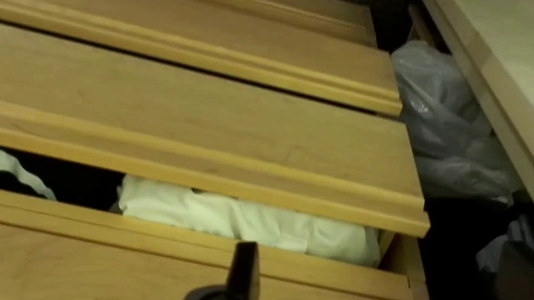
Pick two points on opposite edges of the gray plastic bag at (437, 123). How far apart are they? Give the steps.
Physical span ≈ 31.9 cm
Edge pixels: (398, 50), (477, 196)
Span in the image = √((477 − 398)² + (196 − 50)²) = 166 px
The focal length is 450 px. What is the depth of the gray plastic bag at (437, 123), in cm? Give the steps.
Distance = focal length × physical span ÷ span in the image = 450 × 31.9 ÷ 166 = 86.5 cm
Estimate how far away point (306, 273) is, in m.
0.46
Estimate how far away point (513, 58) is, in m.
0.64
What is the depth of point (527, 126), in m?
0.53
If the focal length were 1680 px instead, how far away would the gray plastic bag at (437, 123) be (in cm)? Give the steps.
Distance = focal length × physical span ÷ span in the image = 1680 × 31.9 ÷ 166 = 322.8 cm
